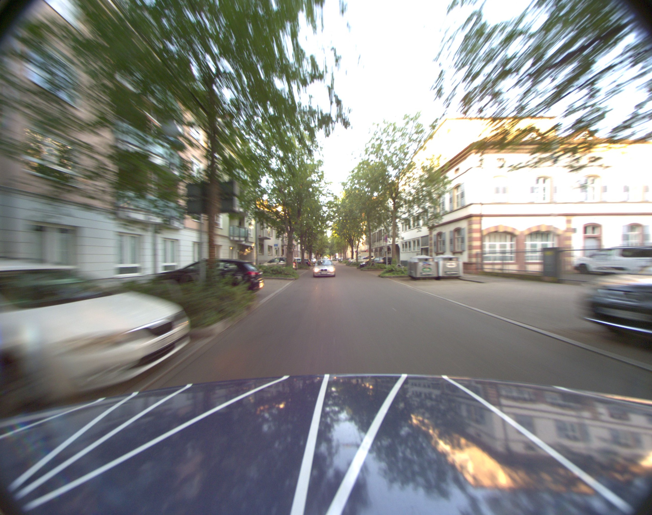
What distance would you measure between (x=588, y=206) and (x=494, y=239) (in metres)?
6.84

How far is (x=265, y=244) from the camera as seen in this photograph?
3344 cm

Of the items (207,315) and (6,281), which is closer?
(6,281)

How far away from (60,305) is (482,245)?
2059 centimetres

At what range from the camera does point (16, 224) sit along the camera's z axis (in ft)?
21.7

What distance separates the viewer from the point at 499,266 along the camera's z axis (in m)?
17.1

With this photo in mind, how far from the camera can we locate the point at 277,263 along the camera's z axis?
22185mm

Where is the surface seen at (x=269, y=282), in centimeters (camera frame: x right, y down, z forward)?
(-374, 146, 1482)

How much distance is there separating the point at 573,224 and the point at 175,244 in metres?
27.6

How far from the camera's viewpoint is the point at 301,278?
1802cm

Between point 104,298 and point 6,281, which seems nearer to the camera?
point 6,281

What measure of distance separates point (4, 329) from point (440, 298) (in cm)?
1046

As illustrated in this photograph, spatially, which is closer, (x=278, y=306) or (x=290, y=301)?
(x=278, y=306)

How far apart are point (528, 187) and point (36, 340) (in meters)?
24.0

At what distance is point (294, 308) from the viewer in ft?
25.2

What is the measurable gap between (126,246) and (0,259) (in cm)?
428

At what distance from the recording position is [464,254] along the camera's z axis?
1811 centimetres

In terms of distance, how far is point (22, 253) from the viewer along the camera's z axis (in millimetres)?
6735

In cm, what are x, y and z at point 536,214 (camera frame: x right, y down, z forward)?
(1552, -335, 1695)

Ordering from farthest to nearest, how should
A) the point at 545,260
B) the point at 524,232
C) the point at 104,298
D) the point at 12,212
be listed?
the point at 524,232 → the point at 545,260 → the point at 12,212 → the point at 104,298

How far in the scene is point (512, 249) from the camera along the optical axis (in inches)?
700

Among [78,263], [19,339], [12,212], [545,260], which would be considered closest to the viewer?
[19,339]

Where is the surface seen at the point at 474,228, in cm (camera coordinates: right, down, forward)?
(1091, -235, 1695)
